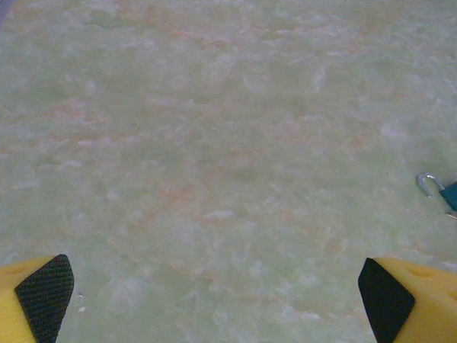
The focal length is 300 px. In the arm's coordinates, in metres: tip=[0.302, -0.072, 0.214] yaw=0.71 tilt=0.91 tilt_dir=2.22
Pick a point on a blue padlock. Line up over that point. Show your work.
Blue padlock: at (450, 194)
Where the gripper would land: (199, 274)
Gap right in the image: about 0.259 m
Gap up in the image: about 0.082 m
Image right, in the arm's axes = (cos(yaw), sin(yaw)) = (cos(0.71), sin(0.71)) = (0.758, 0.652)
Image up, in the arm's axes = (-sin(yaw), cos(yaw)) = (-0.652, 0.758)
Move = gap right * image right + gap up * image up = 0.259 * (0.758, 0.652) + 0.082 * (-0.652, 0.758) = (0.143, 0.231) m
Goal = tip + move = (0.302, -0.072) + (0.143, 0.231) = (0.445, 0.159) m
Distance to move = sqrt(0.143^2 + 0.231^2) = 0.272 m
Lined up already (within 0.02 m)? 0.272 >= 0.02, so no
